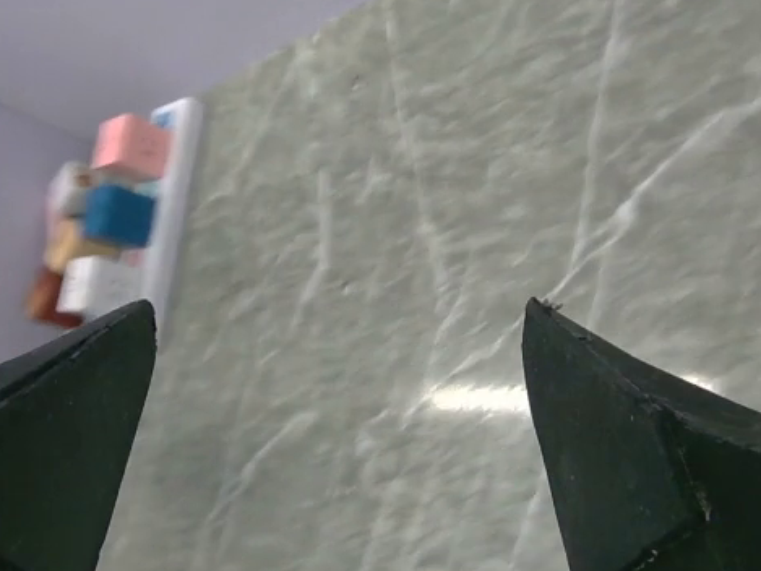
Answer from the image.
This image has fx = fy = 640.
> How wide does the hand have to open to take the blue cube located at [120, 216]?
7.1 cm
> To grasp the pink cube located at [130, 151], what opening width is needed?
7.8 cm
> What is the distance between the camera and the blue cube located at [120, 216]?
71.3 cm
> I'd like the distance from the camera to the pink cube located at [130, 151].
71.5 cm
